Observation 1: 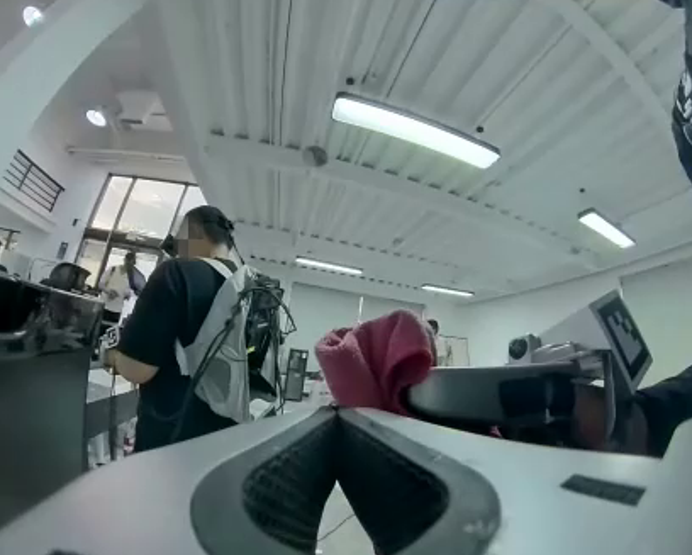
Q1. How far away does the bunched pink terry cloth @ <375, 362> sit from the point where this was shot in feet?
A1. 0.4 ft.

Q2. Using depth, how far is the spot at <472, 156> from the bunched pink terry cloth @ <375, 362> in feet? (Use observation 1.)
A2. 6.5 ft.

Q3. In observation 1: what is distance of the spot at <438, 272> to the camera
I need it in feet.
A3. 15.2 ft.

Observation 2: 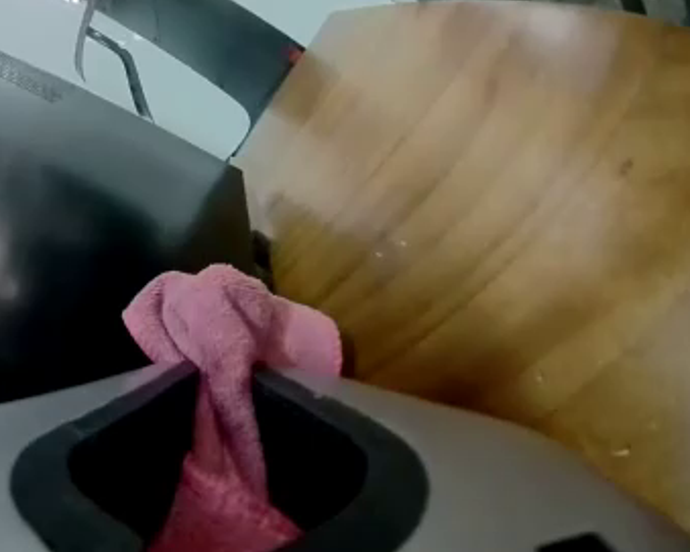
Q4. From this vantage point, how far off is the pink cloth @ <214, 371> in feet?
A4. 0.3 ft.

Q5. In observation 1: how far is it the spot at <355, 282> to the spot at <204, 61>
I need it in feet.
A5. 15.1 ft.

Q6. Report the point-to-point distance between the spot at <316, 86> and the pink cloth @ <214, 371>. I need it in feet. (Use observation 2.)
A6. 1.0 ft.

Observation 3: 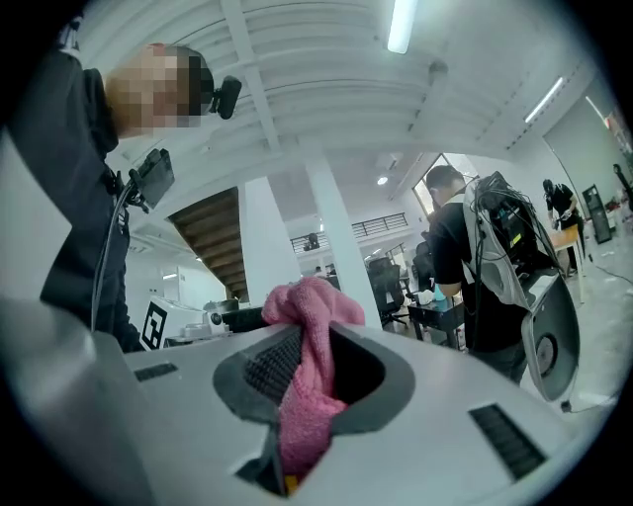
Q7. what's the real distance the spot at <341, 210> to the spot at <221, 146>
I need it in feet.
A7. 5.1 ft.

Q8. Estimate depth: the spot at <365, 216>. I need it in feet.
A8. 24.2 ft.

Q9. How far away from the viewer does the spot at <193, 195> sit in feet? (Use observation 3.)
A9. 5.0 ft.

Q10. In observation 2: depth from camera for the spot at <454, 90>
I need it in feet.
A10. 0.5 ft.

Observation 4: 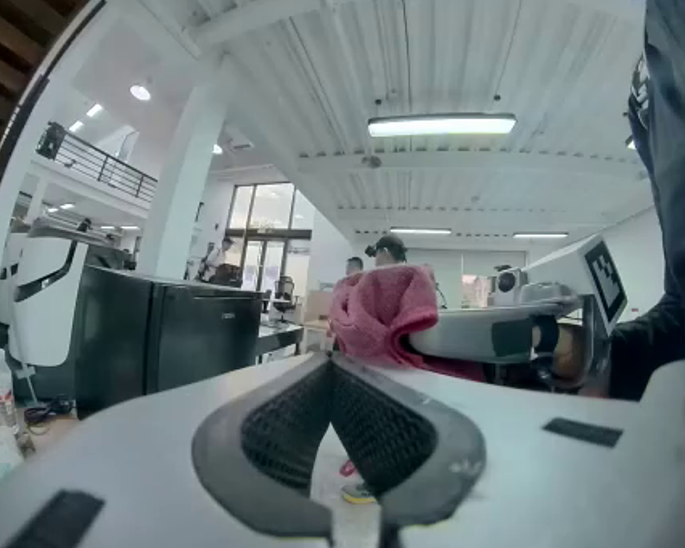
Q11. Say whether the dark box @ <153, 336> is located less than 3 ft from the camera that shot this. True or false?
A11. True.

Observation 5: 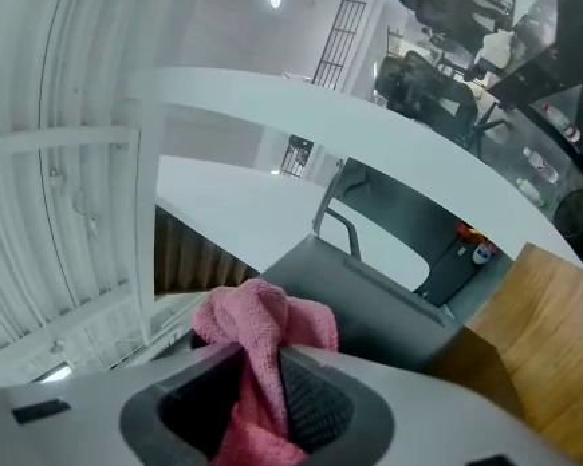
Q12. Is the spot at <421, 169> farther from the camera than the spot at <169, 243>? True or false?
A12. False.

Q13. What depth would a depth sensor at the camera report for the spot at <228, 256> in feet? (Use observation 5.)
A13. 8.8 ft.

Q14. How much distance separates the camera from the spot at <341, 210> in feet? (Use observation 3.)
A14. 4.3 ft.

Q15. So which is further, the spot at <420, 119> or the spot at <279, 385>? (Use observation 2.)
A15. The spot at <420, 119>.

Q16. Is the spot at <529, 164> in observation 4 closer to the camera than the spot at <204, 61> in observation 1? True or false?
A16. False.

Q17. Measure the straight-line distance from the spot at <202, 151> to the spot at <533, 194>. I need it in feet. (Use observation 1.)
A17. 11.0 ft.

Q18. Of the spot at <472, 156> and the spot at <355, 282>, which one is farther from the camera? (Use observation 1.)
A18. The spot at <355, 282>.

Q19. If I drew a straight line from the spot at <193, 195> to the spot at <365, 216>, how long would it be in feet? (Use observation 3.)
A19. 23.6 ft.

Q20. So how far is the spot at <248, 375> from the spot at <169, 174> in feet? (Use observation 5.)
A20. 8.3 ft.

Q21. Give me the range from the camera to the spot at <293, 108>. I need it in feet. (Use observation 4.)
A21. 6.5 ft.

